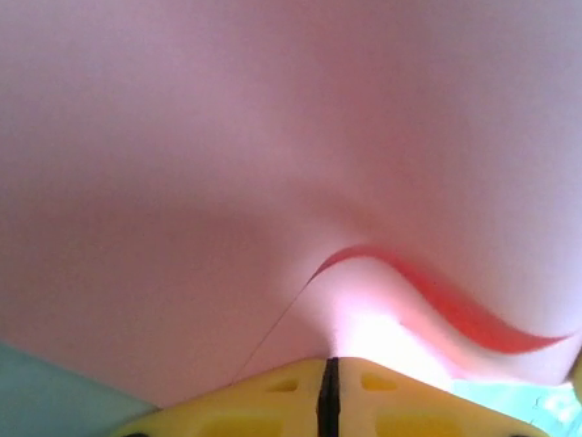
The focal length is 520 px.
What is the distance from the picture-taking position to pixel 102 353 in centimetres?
6.5

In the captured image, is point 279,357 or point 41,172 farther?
point 279,357

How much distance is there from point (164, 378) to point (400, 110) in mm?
54

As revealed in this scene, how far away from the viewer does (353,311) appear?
0.311ft

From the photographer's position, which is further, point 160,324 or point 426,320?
point 426,320

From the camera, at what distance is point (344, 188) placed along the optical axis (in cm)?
8.3

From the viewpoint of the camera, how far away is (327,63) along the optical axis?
0.235 ft

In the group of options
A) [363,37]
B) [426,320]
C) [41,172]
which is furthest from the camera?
[426,320]

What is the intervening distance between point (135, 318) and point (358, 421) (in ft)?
0.103

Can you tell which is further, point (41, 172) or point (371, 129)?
point (371, 129)

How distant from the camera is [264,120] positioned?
6.8 centimetres

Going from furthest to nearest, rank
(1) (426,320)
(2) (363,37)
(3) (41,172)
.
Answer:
(1) (426,320) > (2) (363,37) > (3) (41,172)

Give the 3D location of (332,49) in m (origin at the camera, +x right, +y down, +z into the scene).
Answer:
(0.006, -0.024, 0.071)

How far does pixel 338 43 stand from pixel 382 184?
0.026 meters

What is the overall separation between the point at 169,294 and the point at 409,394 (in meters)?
0.037

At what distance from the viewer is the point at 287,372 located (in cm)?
8.4

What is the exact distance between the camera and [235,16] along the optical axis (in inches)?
2.36

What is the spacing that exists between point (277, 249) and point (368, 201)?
0.065 ft

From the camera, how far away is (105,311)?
6.3 cm

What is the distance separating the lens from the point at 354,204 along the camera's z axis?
8.6 centimetres

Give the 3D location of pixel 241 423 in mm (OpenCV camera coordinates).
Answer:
(-7, 28, 73)

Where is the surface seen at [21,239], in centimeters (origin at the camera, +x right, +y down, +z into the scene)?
(-2.7, 0.2, 5.4)
